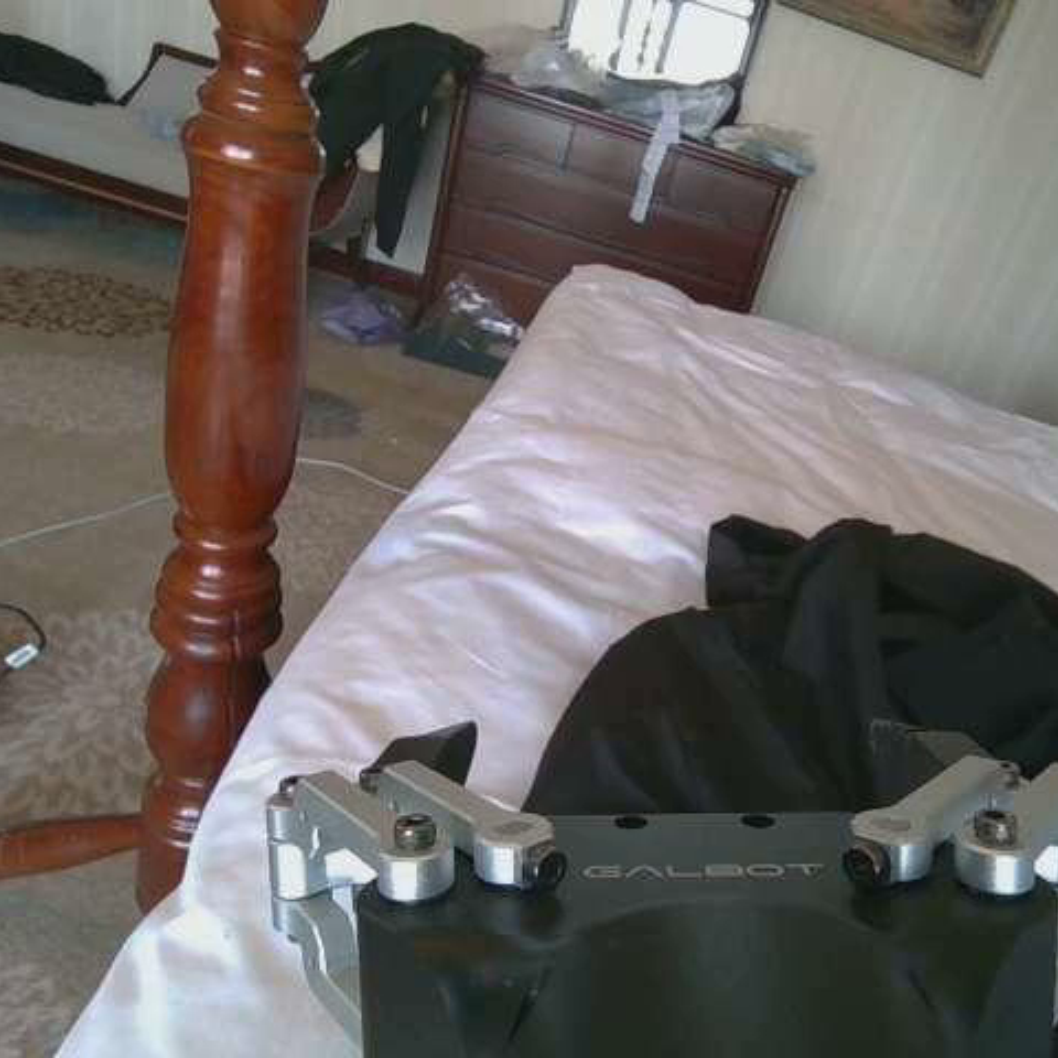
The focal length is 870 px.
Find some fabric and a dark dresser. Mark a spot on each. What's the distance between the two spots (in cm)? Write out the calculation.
Fabric: at (649, 413), depth ≈ 96.5 cm
Dark dresser: at (541, 170), depth ≈ 291.6 cm
Offset across the image ≈ 115.2 cm
Depth offset = 291.6 - 96.5 = 195.1 cm
Distance = √(offset across the image² + depth offset²) = √(115.2² + 195.1²) = 226.6 cm
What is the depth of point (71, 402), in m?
1.910
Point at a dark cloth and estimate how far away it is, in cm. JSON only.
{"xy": [16, 60], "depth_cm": 302.8}
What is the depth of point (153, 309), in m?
2.539
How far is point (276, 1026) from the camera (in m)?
0.279
